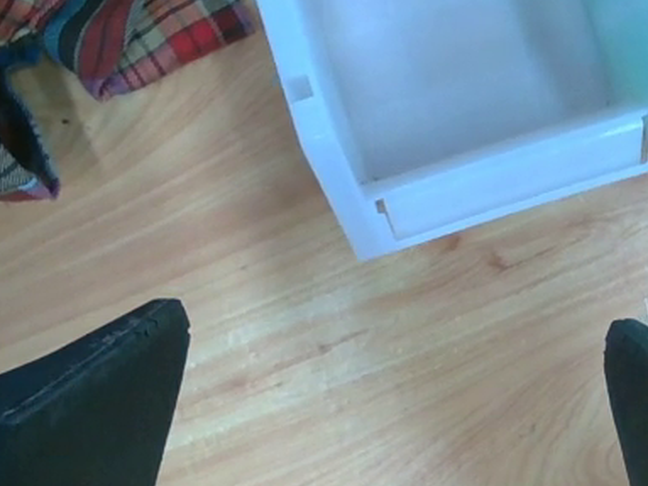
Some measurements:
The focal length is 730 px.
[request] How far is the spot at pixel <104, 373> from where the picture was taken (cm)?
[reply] 11.3
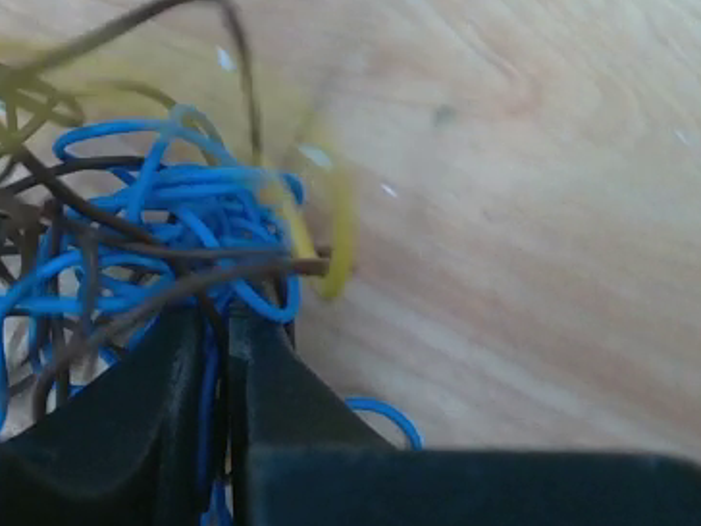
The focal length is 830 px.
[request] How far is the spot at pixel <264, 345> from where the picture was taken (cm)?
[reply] 11.2
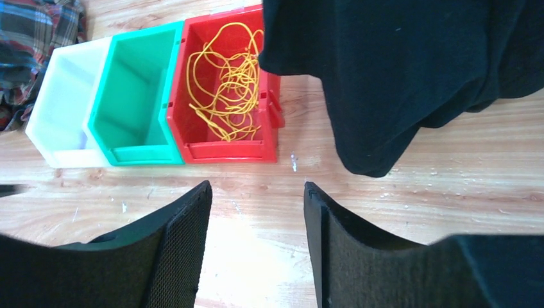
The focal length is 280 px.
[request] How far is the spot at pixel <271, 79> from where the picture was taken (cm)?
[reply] 30.2
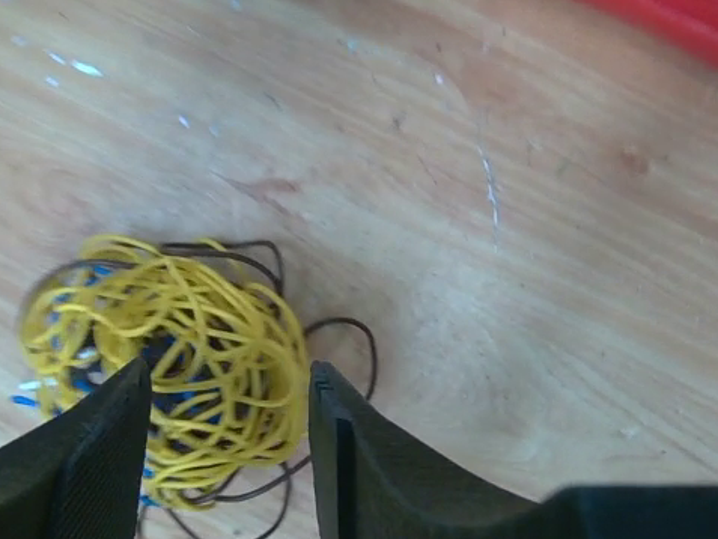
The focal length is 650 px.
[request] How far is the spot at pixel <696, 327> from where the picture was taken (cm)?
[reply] 21.6
